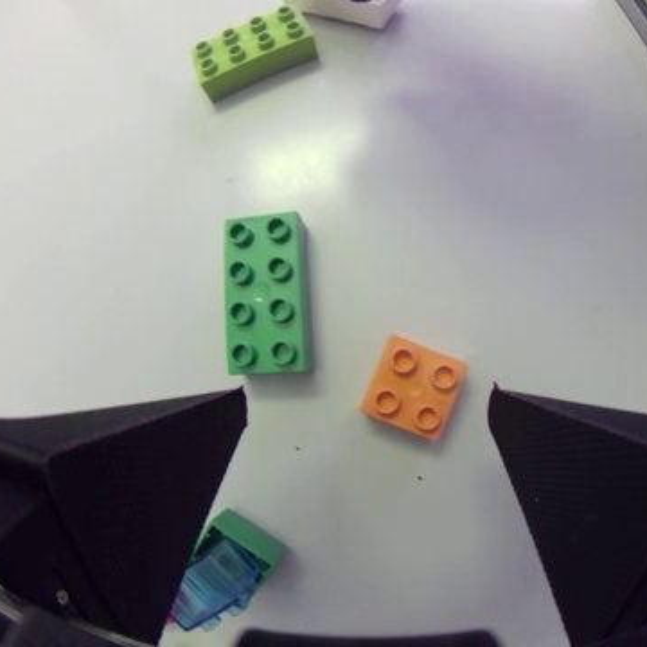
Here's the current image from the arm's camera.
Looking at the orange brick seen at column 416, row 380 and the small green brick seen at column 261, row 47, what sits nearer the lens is the orange brick.
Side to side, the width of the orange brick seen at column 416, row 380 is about 3.1 cm.
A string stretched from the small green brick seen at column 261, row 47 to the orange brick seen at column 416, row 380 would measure 17.2 cm.
